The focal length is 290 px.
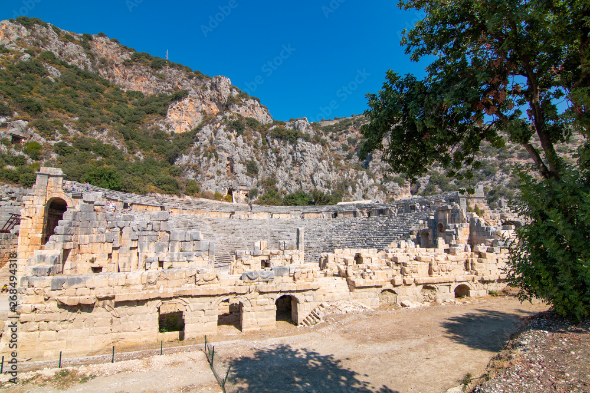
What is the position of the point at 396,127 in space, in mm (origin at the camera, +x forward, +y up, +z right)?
(5629, 1359, 1992)

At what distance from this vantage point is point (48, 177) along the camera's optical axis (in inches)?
603

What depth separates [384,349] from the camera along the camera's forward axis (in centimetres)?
697

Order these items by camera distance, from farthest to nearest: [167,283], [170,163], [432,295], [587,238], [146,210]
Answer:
1. [170,163]
2. [146,210]
3. [432,295]
4. [167,283]
5. [587,238]

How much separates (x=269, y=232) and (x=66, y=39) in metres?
58.4

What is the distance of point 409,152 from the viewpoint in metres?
5.86

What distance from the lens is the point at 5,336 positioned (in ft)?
23.9

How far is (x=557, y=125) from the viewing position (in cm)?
492

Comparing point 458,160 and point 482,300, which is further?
point 482,300

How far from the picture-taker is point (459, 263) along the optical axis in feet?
39.2

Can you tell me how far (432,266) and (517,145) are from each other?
6268 centimetres

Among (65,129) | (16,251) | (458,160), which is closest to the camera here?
(458,160)

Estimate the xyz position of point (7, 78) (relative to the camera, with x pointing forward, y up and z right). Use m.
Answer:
(37.44, 15.45, -37.58)

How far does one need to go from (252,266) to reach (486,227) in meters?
12.9

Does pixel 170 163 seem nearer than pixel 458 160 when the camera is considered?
No

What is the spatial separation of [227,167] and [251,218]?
20.5 m

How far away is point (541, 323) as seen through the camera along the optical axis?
187 inches

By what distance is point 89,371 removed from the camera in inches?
243

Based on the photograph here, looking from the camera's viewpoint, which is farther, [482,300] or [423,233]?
[423,233]

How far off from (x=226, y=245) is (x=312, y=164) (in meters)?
33.6

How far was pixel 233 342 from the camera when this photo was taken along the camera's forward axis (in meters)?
7.75

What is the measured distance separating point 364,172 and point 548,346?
54406 millimetres

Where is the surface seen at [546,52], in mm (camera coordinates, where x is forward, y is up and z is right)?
(5047, 2541, 4431)
